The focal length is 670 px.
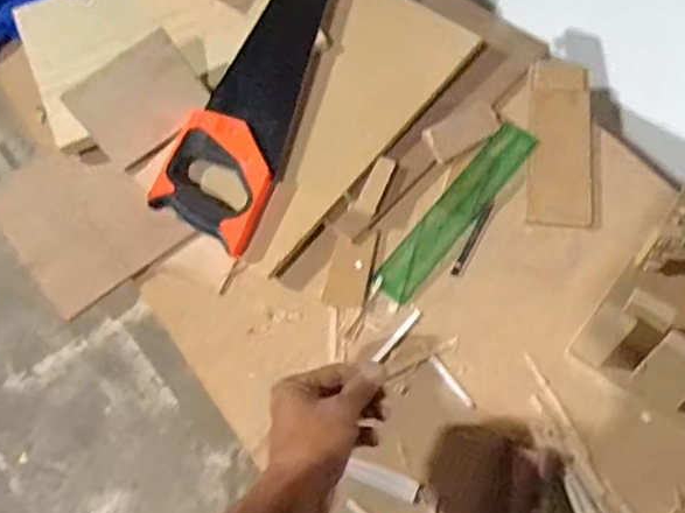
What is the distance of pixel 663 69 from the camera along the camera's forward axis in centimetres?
104.1

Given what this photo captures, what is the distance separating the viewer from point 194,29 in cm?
75.9

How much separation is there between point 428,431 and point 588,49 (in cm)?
78.8

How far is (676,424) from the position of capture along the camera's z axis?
609 millimetres

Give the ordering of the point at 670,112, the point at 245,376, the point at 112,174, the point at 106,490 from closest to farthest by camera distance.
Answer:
the point at 245,376 < the point at 112,174 < the point at 670,112 < the point at 106,490

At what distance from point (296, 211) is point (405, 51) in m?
0.257

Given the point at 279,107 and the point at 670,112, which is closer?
the point at 279,107

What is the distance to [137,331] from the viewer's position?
1526 mm

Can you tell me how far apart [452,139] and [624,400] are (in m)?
0.332

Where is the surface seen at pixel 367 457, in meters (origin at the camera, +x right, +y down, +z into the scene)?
(0.023, 0.185, 0.622)

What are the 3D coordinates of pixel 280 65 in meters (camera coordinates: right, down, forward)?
(-0.069, -0.216, 0.768)

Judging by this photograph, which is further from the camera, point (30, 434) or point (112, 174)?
point (30, 434)

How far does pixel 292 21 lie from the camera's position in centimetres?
78.5

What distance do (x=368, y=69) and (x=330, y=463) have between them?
49.0 centimetres

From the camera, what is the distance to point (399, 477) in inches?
24.17

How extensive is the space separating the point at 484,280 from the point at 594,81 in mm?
600

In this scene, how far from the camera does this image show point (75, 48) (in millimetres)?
757

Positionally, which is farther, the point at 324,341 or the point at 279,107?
the point at 279,107

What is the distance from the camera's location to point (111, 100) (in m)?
0.719

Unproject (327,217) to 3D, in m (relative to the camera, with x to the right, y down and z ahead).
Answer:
(-0.015, -0.042, 0.719)

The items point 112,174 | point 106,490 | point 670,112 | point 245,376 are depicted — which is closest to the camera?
point 245,376

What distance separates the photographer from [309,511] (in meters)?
0.461

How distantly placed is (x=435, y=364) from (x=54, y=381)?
1127 millimetres
